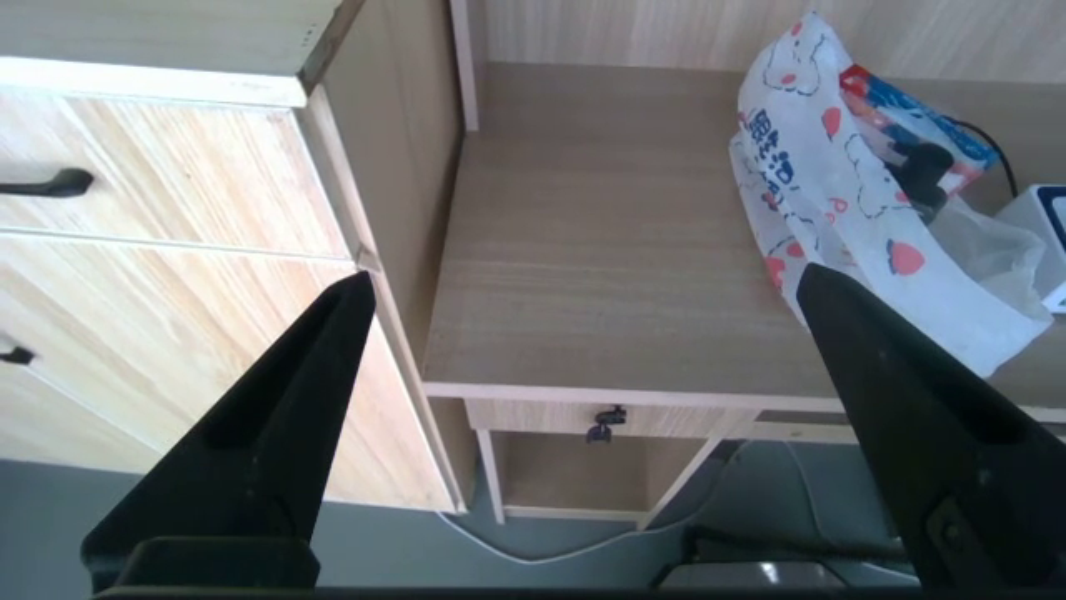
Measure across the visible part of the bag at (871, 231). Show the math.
Actual span ≈ 32.7 cm
Edge pixels: (739, 97), (1002, 363)
Span in the image = sqrt((1002 - 739)^2 + (363 - 97)^2) = 374 px
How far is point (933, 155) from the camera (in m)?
0.441
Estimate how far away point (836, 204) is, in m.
0.454
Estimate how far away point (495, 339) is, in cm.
48.8
